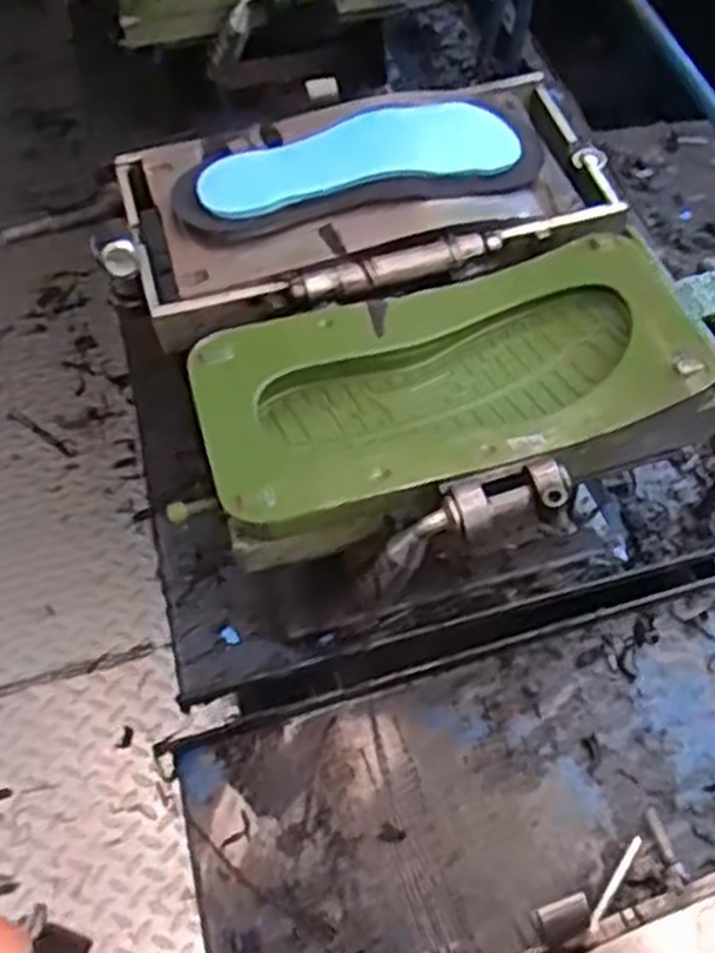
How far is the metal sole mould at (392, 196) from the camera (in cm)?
72.4
